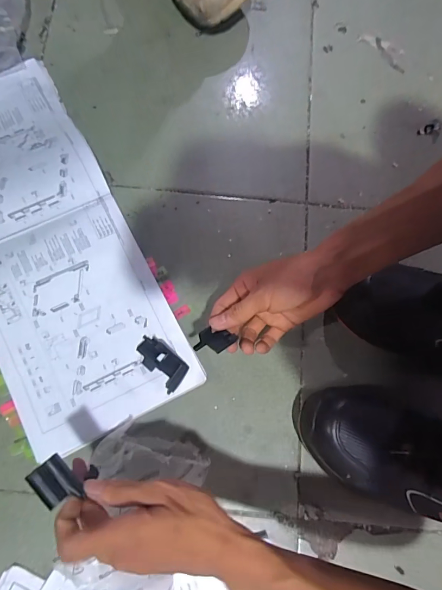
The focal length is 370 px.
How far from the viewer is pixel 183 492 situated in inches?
10.95

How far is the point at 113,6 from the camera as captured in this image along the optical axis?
1.926 ft

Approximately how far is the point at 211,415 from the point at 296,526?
15.5 cm

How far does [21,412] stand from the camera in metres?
0.392

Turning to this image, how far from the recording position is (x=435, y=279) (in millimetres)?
443

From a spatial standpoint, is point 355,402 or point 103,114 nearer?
point 355,402

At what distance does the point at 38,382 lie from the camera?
1.320 ft

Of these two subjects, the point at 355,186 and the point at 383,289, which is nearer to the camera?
the point at 383,289

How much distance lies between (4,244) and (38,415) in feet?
0.676

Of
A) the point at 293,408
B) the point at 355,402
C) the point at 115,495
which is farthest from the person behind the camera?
the point at 293,408

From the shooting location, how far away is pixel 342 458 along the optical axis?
38.3cm

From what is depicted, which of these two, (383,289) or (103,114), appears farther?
(103,114)

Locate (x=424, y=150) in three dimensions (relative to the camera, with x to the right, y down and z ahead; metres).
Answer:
(0.287, -0.199, 0.575)

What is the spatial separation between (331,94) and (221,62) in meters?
0.169

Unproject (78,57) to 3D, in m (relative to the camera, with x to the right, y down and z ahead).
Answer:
(-0.203, -0.329, 0.550)

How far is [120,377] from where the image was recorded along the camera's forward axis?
41.4 cm

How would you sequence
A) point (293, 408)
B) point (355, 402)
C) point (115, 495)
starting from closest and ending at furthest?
point (115, 495) < point (355, 402) < point (293, 408)

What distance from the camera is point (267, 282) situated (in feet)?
1.189

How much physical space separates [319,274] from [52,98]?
43.9 centimetres

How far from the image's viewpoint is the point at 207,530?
262mm

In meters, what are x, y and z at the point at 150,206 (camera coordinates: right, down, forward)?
(-0.096, -0.115, 0.510)

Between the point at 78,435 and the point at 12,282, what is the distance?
0.192 m

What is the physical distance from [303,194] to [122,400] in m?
0.365
